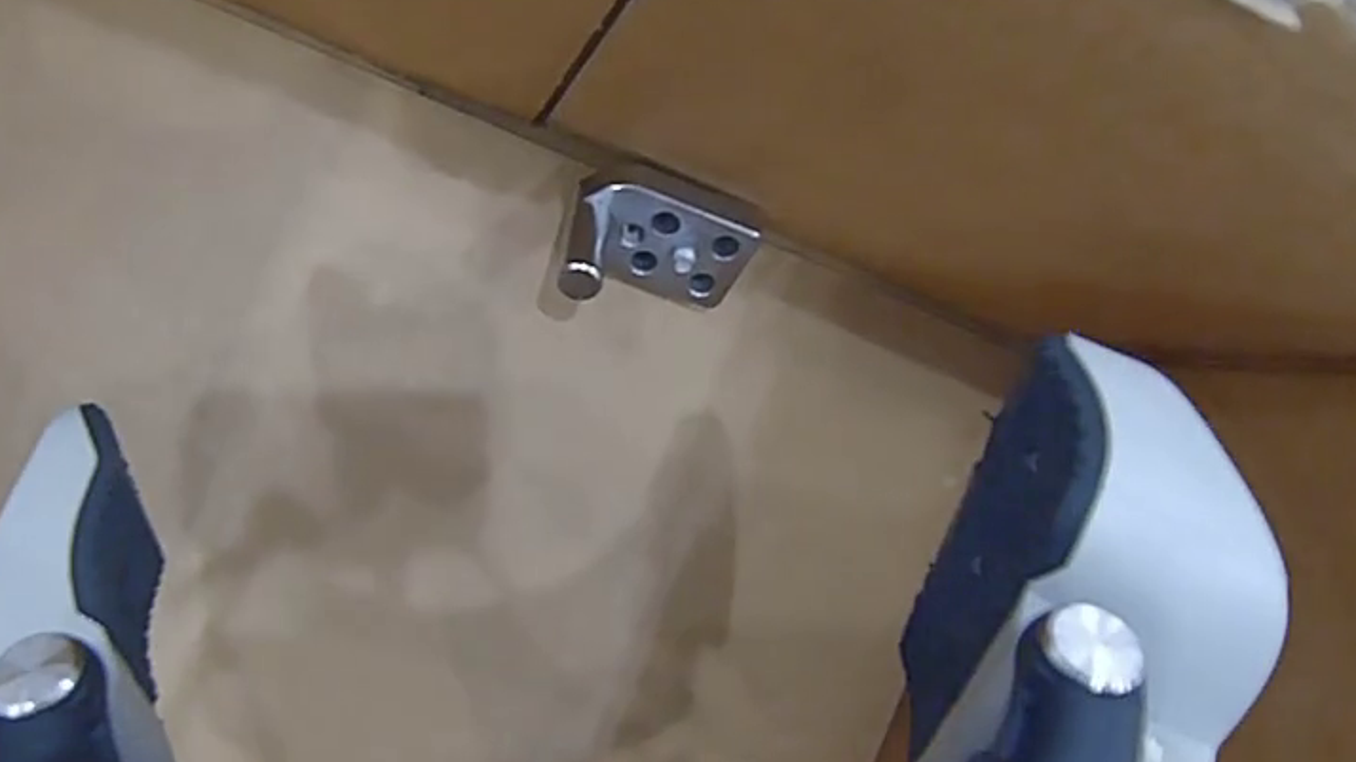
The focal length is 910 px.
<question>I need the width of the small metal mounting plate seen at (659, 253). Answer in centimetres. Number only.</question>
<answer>2.7</answer>
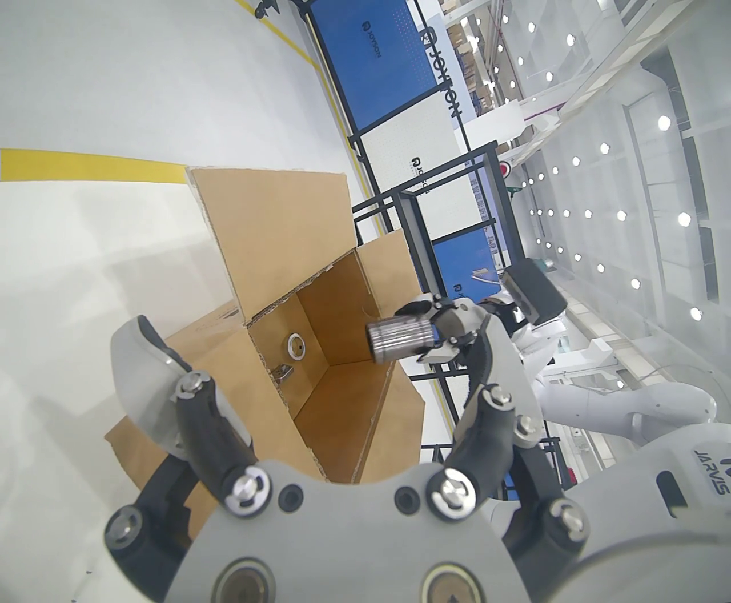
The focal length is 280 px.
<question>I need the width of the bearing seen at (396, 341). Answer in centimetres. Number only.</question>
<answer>5.0</answer>
